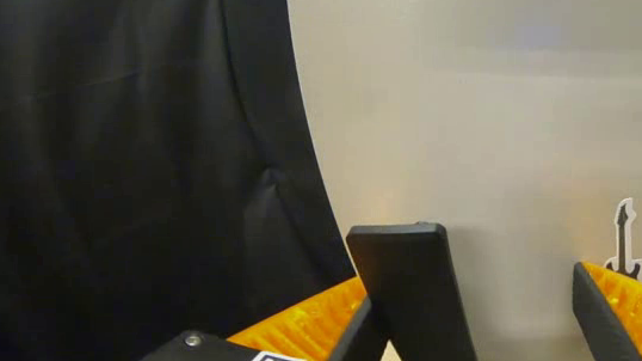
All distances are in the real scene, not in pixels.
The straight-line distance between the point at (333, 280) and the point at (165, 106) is 0.676 meters.
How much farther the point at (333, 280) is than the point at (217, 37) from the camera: 0.167 meters.
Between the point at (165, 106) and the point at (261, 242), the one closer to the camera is the point at (165, 106).
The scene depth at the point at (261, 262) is 1.077 meters.
